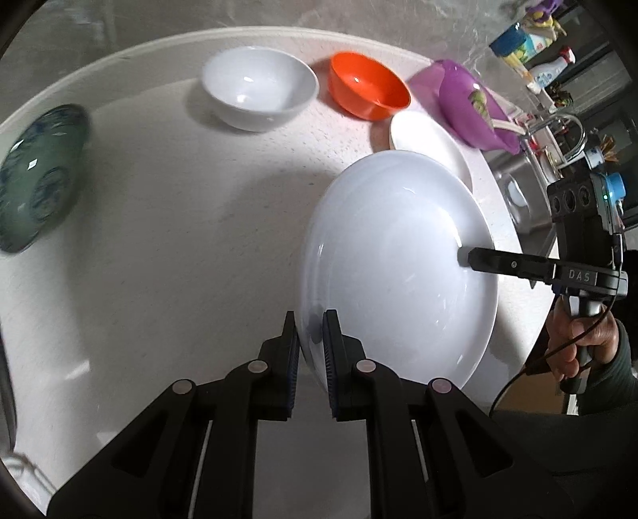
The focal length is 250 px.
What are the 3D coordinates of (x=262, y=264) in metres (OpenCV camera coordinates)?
(-0.035, 0.003, 0.165)

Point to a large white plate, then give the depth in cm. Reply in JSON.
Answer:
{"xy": [398, 271], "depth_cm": 14.7}

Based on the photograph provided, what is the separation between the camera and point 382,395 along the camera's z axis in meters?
0.06

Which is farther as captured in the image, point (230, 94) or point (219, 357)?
point (230, 94)

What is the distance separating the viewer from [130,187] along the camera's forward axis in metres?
0.14

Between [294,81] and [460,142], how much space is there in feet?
0.96

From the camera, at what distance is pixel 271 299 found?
162 millimetres

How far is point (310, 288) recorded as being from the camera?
0.11 metres

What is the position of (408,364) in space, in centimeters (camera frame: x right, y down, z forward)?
(6.5, 7.2, 14.9)

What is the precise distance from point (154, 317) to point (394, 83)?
35.3cm

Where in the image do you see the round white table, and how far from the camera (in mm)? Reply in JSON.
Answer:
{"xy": [159, 247], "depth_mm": 143}

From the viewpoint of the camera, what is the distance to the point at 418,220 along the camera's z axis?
6.04 inches

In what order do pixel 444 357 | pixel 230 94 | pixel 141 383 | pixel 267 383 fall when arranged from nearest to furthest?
pixel 267 383 → pixel 141 383 → pixel 444 357 → pixel 230 94

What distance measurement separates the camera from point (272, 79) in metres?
0.20

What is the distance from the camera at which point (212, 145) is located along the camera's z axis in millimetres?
172

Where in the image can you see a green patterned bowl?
(36,175)

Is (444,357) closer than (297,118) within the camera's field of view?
Yes

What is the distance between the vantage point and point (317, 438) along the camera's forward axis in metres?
0.15

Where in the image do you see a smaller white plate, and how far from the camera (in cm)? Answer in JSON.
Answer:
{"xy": [430, 139], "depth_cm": 27.6}

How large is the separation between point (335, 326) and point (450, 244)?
0.384ft

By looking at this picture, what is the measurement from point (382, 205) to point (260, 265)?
0.09m

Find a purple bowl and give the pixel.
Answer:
[474,107]

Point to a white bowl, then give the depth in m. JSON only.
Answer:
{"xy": [259, 92], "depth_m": 0.200}
